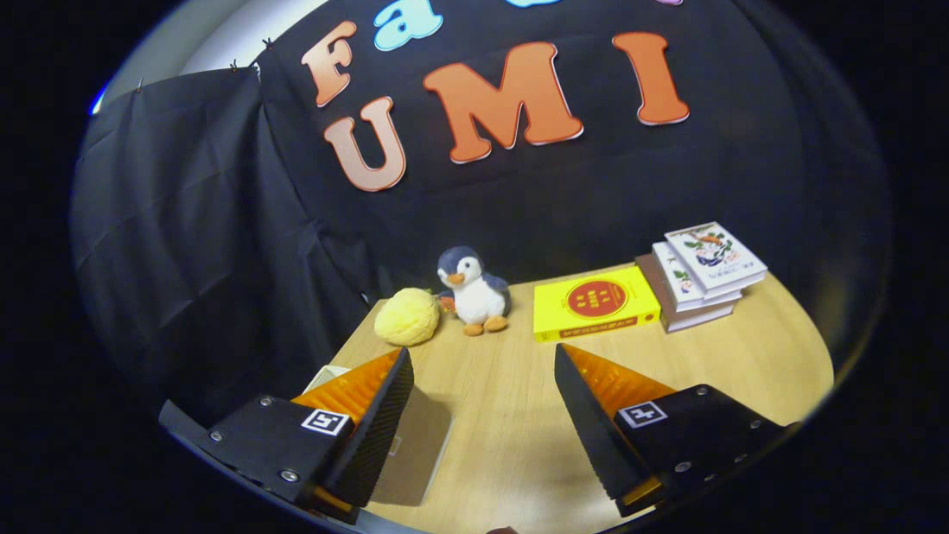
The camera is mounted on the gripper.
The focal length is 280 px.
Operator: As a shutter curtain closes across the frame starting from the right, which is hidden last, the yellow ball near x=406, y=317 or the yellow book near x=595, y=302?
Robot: The yellow ball
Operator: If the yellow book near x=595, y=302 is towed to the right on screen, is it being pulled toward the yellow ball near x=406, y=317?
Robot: No
